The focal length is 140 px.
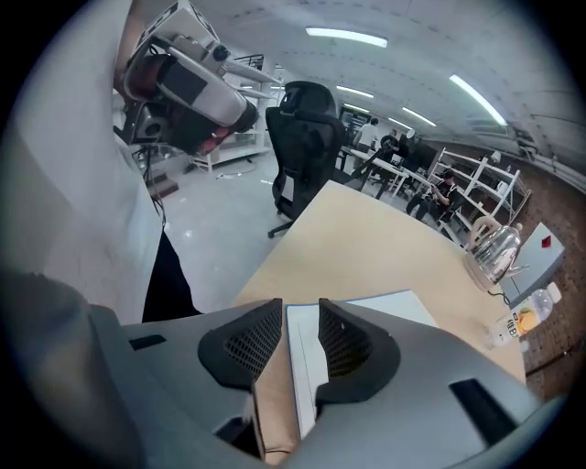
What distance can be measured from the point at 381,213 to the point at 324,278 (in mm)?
309

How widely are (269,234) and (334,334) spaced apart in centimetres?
122.8

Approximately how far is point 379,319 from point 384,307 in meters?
0.125

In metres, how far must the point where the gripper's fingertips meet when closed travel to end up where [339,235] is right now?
0.179

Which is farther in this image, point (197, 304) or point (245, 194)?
point (245, 194)

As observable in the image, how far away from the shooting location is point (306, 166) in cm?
68.8

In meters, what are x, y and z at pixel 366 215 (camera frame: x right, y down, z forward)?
(0.178, -0.047, 0.344)

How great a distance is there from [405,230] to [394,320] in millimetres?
379

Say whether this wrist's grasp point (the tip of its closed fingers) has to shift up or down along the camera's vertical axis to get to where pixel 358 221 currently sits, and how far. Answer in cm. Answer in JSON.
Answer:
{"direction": "up", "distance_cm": 8.2}

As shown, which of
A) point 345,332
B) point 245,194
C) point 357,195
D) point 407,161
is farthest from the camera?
point 407,161

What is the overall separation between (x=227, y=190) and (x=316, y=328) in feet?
6.680

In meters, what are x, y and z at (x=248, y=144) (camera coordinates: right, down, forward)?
(-1.353, -2.375, 3.179)

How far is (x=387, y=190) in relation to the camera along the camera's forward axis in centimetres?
320.6

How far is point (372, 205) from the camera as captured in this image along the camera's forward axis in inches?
15.86

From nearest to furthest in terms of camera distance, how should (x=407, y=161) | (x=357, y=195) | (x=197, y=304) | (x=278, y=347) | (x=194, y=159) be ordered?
(x=278, y=347) < (x=357, y=195) < (x=197, y=304) < (x=194, y=159) < (x=407, y=161)

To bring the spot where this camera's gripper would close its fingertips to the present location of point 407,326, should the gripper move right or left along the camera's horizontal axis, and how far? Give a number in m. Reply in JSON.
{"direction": "right", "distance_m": 0.065}

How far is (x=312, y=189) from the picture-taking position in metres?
0.794

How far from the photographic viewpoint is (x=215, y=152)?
211.7 centimetres

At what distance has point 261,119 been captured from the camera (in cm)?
284.8

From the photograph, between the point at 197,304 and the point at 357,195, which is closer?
the point at 357,195

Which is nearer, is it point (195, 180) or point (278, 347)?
point (278, 347)

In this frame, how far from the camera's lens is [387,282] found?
0.646 ft

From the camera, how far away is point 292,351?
0.112 meters

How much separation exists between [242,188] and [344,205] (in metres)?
1.871

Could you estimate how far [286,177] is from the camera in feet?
2.662

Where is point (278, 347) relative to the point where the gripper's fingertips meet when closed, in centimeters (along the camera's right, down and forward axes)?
(-1.4, 6.0, 0.7)

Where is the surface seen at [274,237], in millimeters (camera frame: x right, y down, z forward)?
(-241, 40, 1302)
